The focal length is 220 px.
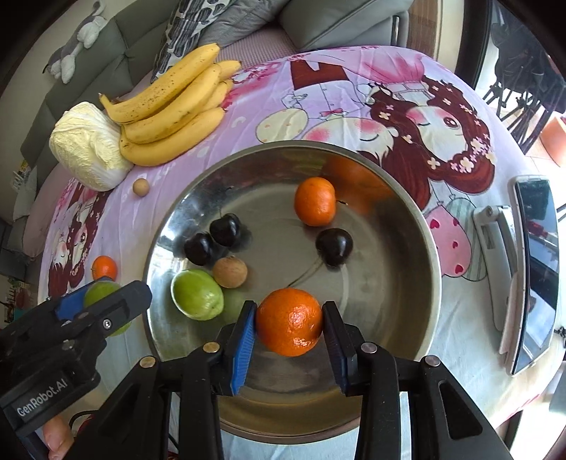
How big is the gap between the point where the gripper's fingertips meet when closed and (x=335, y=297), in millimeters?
43

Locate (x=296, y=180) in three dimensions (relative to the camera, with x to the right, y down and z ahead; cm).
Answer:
(0.8, -6.1, 18.6)

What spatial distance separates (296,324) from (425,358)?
6.2 cm

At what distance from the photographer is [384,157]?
172mm

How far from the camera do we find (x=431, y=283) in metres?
0.112

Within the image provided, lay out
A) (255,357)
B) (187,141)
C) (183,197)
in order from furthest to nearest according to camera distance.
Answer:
(187,141) > (183,197) > (255,357)

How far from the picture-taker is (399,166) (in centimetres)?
16.6

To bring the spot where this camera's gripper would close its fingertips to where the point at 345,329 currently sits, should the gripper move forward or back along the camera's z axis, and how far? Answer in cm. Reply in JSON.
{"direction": "back", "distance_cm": 3.8}

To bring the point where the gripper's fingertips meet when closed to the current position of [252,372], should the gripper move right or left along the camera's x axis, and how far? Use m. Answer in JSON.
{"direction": "left", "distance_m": 0.028}

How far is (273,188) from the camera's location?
19.2 cm

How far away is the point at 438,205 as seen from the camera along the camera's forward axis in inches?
5.88

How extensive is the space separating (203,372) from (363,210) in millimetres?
152

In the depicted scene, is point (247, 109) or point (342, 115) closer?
point (342, 115)

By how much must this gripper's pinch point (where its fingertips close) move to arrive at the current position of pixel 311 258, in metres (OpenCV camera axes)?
(0.018, -0.029, 0.038)

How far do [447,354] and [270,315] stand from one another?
0.135 m

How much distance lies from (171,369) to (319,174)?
6.73 inches

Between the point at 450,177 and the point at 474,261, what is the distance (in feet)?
0.262

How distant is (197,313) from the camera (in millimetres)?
149

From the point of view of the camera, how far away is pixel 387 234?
5.89 inches

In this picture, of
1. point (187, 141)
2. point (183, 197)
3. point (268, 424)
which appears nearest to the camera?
point (268, 424)

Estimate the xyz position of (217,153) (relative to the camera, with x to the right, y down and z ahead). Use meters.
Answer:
(-0.079, -0.109, 0.220)

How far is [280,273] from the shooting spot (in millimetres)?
170

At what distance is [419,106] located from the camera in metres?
0.180

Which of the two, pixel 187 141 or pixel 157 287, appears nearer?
pixel 157 287

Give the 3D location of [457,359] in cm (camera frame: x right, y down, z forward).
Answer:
(12.8, 8.3, 11.0)

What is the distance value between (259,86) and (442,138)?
263mm

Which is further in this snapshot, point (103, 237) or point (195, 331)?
point (103, 237)
